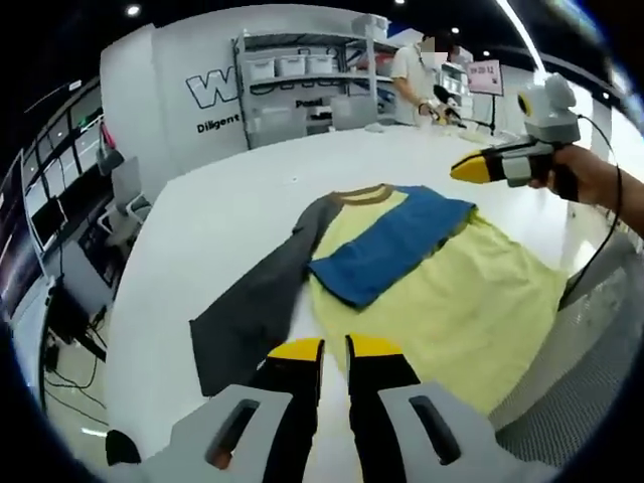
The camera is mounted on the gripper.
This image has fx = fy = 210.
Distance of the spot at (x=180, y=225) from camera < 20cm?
no
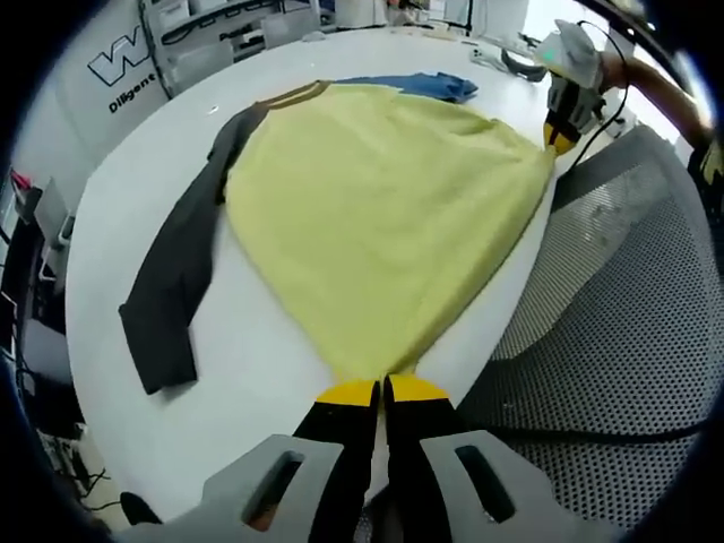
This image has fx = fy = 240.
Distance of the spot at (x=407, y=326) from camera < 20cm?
yes
